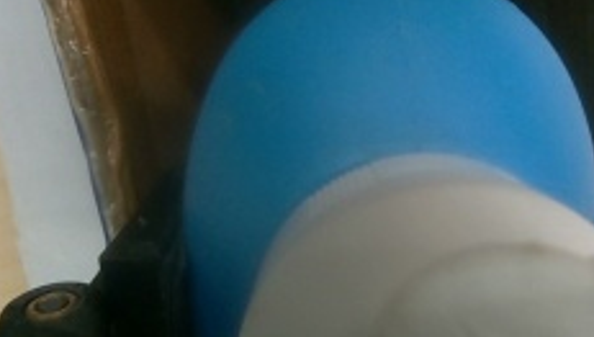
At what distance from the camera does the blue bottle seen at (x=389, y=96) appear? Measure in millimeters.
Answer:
72mm or so.
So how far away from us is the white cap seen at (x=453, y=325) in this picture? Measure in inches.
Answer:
I'd estimate 2.0in.
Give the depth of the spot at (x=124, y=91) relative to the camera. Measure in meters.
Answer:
That's 0.111m.
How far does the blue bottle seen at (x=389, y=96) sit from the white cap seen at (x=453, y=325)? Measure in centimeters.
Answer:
Looks like 3.2cm.
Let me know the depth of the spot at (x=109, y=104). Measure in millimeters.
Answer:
I'd estimate 103mm.
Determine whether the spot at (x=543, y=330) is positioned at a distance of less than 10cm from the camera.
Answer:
yes
